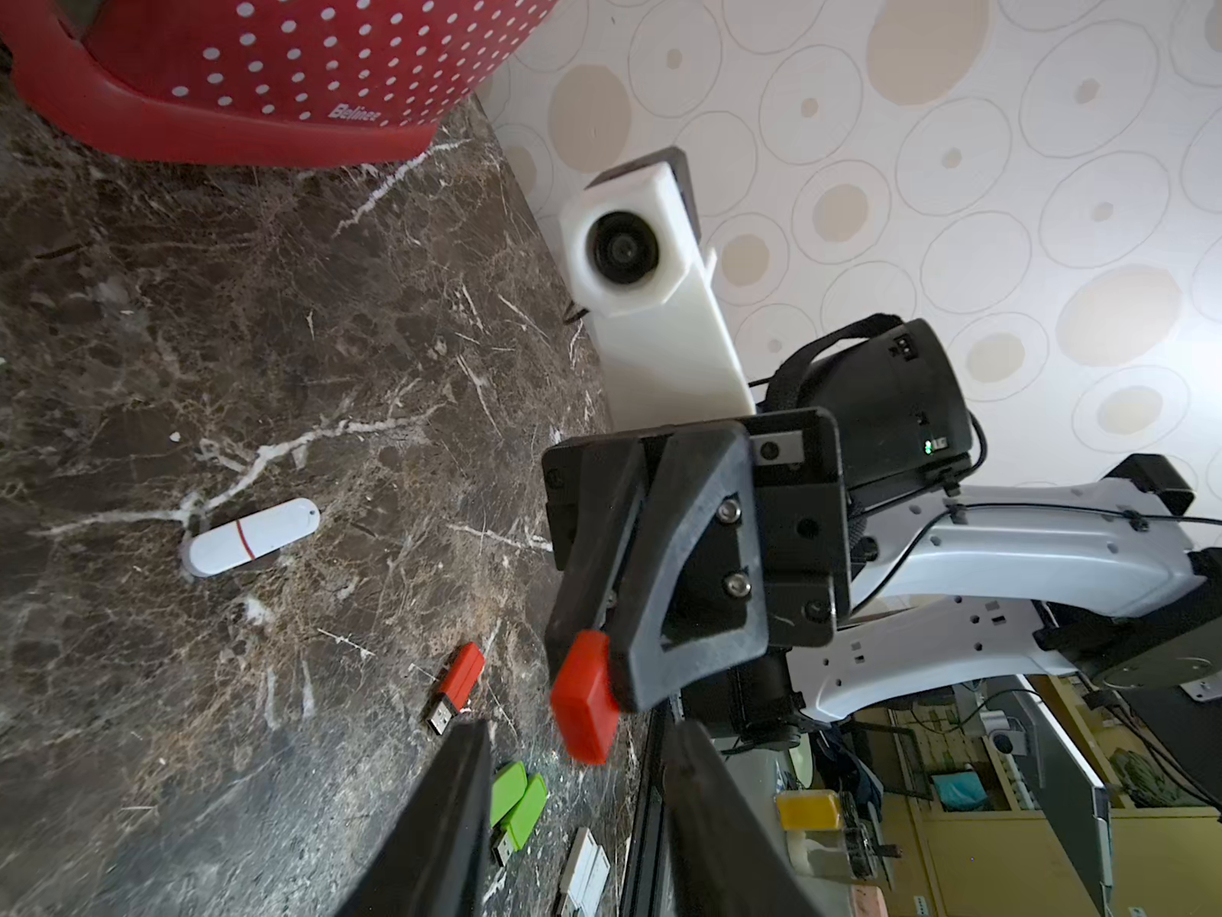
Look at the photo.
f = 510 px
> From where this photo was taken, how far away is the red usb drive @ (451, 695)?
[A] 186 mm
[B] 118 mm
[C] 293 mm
C
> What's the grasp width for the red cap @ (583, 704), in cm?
1.2 cm
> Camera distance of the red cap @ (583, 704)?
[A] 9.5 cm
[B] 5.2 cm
A
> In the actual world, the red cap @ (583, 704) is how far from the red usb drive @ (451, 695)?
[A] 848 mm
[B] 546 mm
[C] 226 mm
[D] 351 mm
C
